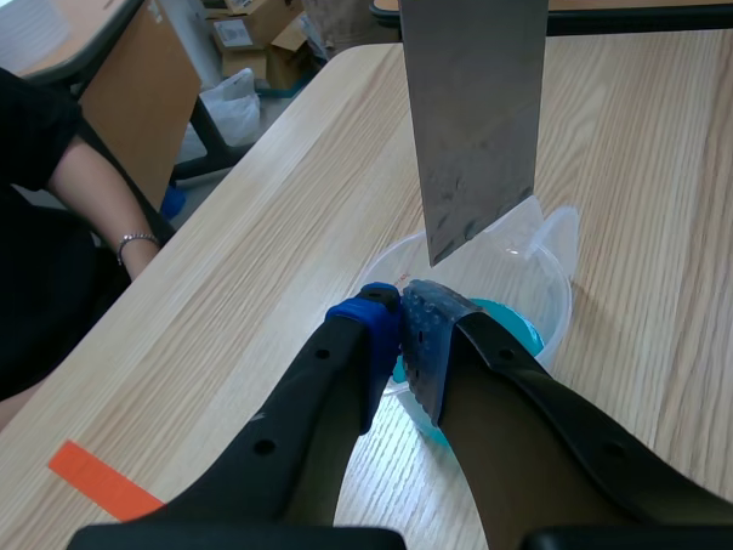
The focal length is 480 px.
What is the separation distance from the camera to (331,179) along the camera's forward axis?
0.433 metres

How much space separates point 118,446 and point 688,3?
612 millimetres

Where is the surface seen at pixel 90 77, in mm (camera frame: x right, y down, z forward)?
(-580, -416, 994)

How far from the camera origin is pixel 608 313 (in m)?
0.279

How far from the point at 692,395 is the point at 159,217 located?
4.030 ft

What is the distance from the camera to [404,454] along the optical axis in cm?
25.6

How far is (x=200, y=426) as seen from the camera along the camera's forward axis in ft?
0.990

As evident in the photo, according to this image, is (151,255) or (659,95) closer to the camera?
(659,95)

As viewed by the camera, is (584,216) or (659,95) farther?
(659,95)

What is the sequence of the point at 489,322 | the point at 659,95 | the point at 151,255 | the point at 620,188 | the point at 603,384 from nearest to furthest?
the point at 489,322
the point at 603,384
the point at 620,188
the point at 659,95
the point at 151,255

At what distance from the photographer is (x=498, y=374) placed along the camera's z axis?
0.084m

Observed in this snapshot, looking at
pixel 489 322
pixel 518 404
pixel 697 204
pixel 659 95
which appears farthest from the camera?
pixel 659 95

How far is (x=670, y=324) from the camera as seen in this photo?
26.4 centimetres

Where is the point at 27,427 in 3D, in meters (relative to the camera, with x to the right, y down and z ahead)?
(-0.246, 0.111, 0.339)

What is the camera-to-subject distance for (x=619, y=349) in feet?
0.863

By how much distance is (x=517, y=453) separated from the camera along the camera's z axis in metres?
0.080

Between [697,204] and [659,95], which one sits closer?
[697,204]

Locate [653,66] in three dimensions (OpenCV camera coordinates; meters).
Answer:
(0.251, -0.183, 0.419)

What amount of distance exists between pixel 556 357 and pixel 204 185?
183.7 centimetres

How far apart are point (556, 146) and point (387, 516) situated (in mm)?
303

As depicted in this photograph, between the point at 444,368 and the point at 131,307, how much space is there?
359mm

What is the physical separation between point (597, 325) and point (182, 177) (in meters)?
1.907

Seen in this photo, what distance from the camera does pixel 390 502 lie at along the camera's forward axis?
9.54 inches
